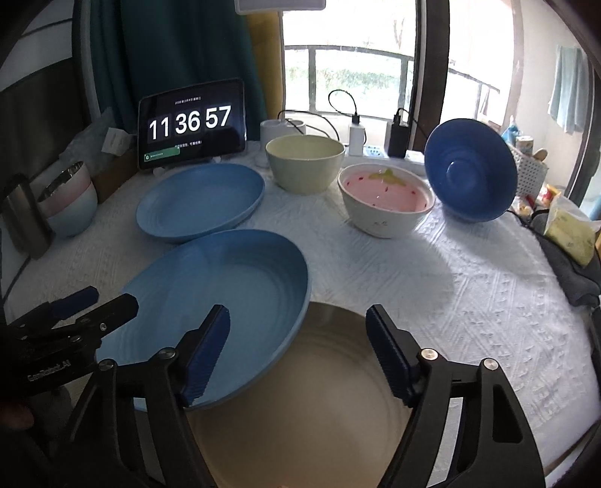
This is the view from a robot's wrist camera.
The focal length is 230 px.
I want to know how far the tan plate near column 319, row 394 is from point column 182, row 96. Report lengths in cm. 55.3 cm.
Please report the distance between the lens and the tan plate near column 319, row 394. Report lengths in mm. 144 mm.
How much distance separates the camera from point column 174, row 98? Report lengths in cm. 37.3 cm.
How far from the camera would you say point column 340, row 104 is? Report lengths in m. 1.663 m.
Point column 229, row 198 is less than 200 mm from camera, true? No.
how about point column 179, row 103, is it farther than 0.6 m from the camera No.
